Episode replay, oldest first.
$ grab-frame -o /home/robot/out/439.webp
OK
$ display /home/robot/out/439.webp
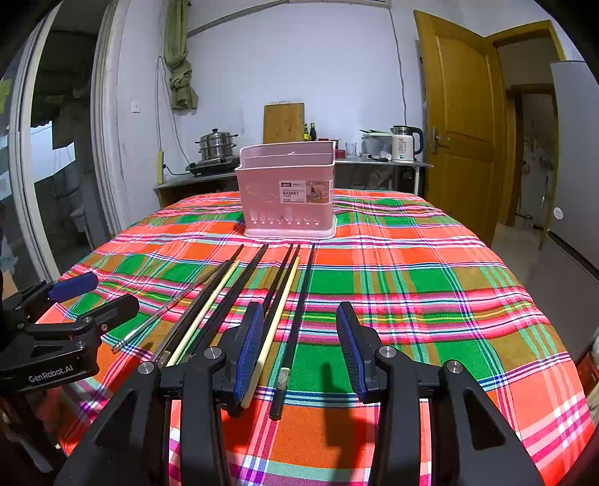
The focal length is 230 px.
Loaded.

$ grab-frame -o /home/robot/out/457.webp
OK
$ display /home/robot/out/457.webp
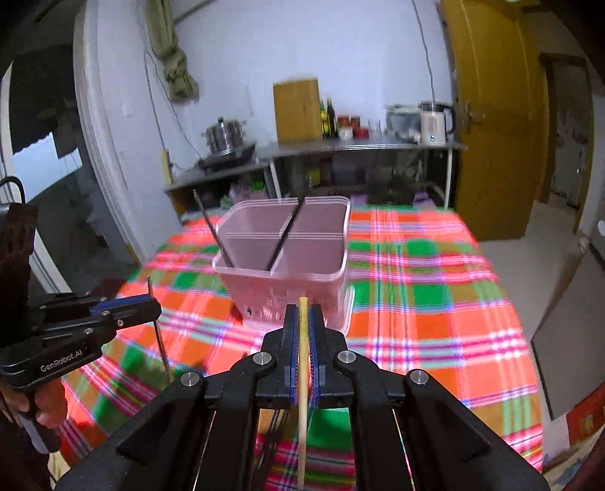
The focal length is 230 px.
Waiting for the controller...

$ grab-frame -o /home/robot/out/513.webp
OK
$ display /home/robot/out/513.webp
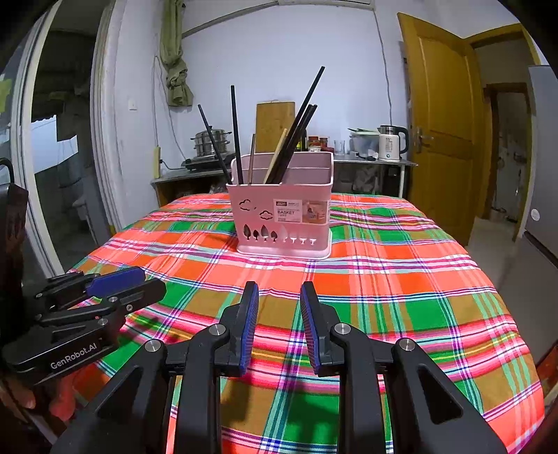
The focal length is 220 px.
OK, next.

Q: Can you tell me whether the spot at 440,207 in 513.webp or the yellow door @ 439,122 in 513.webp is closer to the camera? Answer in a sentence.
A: The yellow door @ 439,122 in 513.webp is nearer the lens.
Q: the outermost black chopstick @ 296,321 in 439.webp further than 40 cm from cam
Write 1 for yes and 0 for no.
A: 0
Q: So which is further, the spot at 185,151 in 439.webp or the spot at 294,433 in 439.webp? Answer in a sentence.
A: I think the spot at 185,151 in 439.webp.
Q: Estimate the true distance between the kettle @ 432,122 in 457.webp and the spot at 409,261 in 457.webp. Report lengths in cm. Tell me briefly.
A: Around 102.5 cm, point to point.
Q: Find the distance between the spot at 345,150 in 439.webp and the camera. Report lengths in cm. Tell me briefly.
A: Around 159.8 cm.
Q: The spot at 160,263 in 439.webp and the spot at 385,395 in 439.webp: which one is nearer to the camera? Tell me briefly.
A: The spot at 385,395 in 439.webp, by the look of it.
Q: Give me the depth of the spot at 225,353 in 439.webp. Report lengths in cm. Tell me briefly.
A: Close to 7.6 cm.
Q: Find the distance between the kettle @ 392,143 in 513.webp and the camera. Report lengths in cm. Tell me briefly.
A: Somewhere near 111.7 cm.
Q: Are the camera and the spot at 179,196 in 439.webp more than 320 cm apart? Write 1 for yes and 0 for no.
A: 0
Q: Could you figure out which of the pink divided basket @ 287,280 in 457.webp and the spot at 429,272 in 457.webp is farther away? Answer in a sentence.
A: My answer is the spot at 429,272 in 457.webp.
